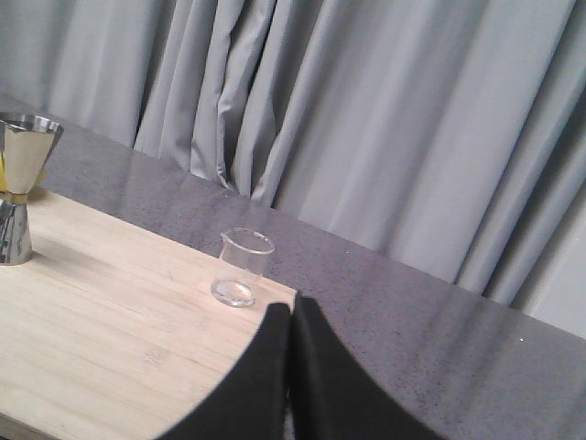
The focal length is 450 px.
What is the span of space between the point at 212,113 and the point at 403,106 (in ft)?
1.07

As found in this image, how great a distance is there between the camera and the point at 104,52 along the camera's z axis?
82.6 centimetres

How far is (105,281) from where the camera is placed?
389 millimetres

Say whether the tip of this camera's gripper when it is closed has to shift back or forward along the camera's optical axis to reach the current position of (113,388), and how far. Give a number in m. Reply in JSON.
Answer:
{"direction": "forward", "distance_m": 0.167}

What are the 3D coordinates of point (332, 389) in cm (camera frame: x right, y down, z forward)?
(0.6, 3.0, 7.5)

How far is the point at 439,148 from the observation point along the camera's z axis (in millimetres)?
753

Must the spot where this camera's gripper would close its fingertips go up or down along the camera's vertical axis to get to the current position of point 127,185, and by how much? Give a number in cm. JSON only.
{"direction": "up", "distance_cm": 6.9}

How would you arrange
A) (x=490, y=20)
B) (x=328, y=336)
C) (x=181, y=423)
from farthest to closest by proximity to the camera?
(x=490, y=20)
(x=328, y=336)
(x=181, y=423)

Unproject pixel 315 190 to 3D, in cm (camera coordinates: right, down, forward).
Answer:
(3.5, -3.7, 82.1)

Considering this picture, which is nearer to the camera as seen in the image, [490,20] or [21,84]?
[490,20]

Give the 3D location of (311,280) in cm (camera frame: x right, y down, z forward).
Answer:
(2.1, 9.2, 58.8)

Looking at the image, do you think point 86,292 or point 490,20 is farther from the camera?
point 490,20

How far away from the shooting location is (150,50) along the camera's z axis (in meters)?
0.83

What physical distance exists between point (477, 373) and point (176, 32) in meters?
0.69

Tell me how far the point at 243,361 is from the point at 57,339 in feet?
0.90

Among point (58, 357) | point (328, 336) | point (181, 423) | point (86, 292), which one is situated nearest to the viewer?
point (181, 423)

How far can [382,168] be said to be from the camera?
76.0 centimetres

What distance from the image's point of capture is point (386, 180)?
76.4cm

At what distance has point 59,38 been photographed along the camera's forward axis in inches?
34.02

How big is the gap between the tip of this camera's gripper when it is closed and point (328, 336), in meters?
0.03

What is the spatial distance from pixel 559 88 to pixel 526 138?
3.34 inches

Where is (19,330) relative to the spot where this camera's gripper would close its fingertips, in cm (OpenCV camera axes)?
(-18.4, 4.8, 18.3)

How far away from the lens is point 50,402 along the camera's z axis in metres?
0.26

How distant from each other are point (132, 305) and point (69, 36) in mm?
708

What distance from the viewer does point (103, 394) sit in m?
0.28

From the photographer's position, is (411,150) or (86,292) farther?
(411,150)

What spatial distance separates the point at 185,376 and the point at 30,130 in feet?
0.72
